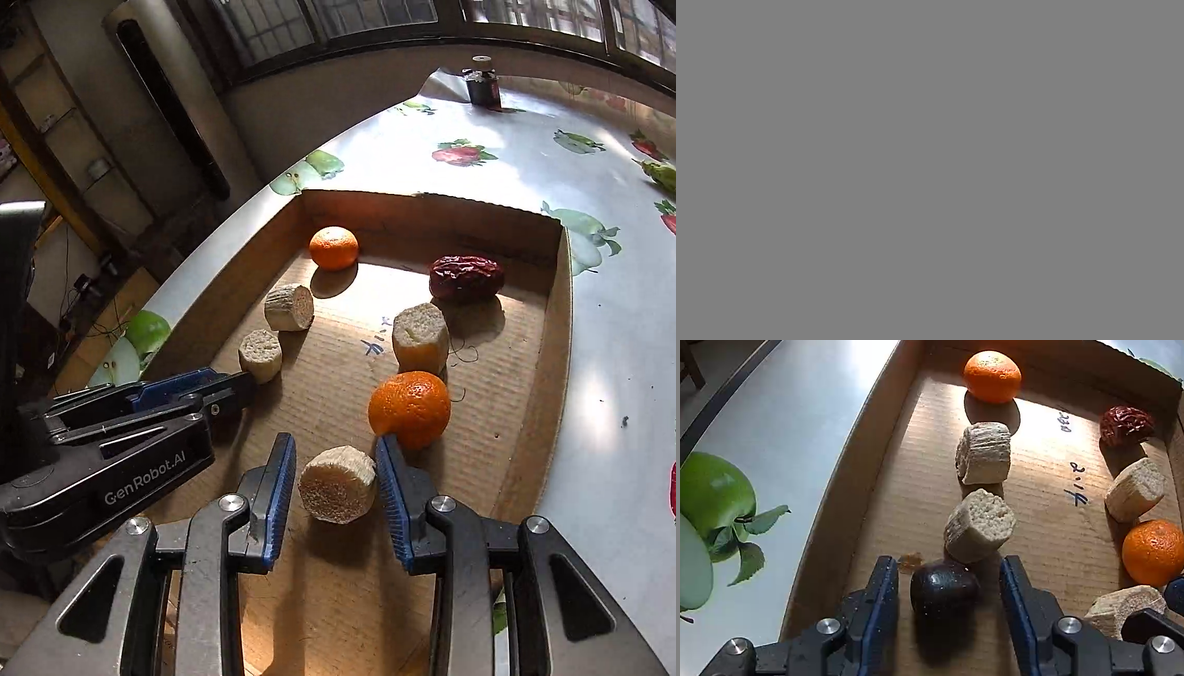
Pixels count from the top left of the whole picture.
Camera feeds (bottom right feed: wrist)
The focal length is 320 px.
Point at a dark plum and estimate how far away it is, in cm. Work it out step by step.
Location: (944, 590)
Endpoints: (910, 588), (978, 588)
Apparent span = 978 - 910 = 68 px
True span ~ 2.5 cm
Distance = focal length * true span / apparent span = 320 * 2.5 / 68 = 11.8 cm
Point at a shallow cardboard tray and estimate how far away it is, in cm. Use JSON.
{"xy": [878, 421], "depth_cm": 14.5}
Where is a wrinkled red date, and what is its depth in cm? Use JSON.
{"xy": [1126, 425], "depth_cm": 16.7}
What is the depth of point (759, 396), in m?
0.143
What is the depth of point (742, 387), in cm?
13.7
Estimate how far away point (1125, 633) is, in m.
0.096
